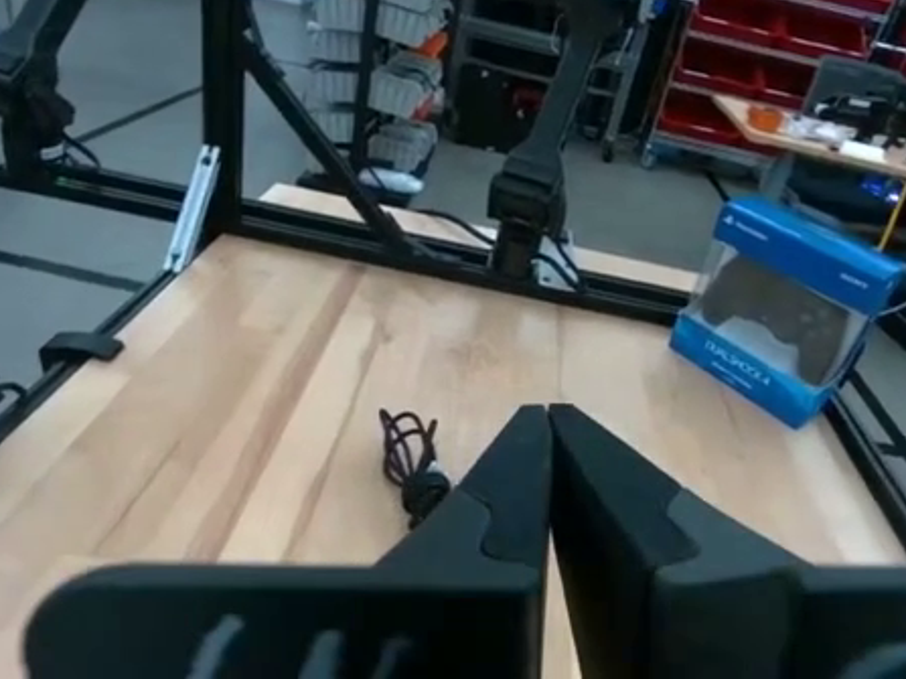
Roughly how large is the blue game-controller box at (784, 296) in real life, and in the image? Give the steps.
True size ≈ 19.2 cm
Edge pixels: (738, 390), (820, 225)
Apparent size = √((820 - 738)² + (390 - 225)²) = 184 px
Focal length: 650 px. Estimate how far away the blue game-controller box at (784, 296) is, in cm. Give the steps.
Distance = focal length · true size / apparent size = 650 · 19.2 / 184 = 67.8 cm
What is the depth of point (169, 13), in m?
5.154
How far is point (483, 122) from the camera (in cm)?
392.6
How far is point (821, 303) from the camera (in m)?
0.634
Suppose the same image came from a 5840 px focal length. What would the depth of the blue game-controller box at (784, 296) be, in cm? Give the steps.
Distance = focal length · true size / apparent size = 5840 · 19.2 / 184 = 609.4 cm
